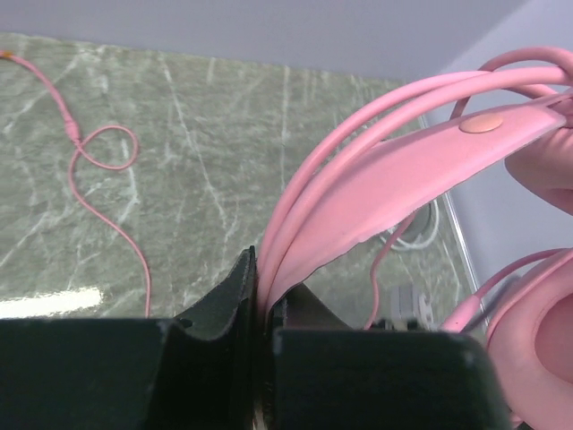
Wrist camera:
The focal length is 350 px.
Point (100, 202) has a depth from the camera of 49 cm.
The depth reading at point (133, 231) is 49 cm.
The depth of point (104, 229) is 48 cm.
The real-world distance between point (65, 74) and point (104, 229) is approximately 24 cm.
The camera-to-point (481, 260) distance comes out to 79 cm.
